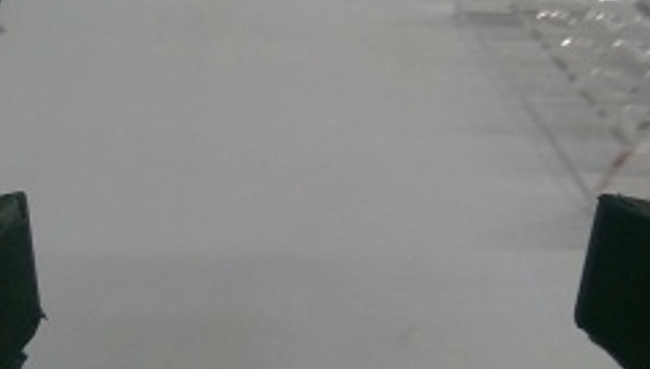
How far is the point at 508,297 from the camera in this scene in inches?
7.73

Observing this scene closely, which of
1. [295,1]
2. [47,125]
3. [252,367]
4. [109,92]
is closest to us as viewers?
[252,367]

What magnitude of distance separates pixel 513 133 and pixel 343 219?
10.0 centimetres

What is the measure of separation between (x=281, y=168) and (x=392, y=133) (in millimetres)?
55

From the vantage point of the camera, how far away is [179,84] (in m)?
0.248

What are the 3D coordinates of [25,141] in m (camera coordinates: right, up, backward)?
(-0.112, 0.016, -0.206)

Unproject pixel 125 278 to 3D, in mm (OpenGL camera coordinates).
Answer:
(-61, -29, -172)

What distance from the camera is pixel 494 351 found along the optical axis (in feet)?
0.589

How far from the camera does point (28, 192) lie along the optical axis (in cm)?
18.9

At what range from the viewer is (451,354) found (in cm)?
17.6

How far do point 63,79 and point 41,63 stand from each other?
0.64 inches

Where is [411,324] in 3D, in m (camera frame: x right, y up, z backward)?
(0.025, -0.043, -0.181)

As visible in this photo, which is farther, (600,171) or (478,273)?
(600,171)

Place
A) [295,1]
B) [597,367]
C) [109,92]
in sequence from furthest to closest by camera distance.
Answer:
1. [295,1]
2. [109,92]
3. [597,367]

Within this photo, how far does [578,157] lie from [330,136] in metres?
0.103

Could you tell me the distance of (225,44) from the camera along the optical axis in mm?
280

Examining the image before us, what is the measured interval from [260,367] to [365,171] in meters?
0.095

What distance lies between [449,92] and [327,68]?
0.057 m

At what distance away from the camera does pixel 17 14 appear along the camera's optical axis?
0.882 feet

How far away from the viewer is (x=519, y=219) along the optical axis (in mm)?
225

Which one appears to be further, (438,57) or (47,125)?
(438,57)

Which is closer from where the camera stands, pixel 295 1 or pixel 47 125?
pixel 47 125

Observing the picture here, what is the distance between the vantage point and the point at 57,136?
8.31 inches
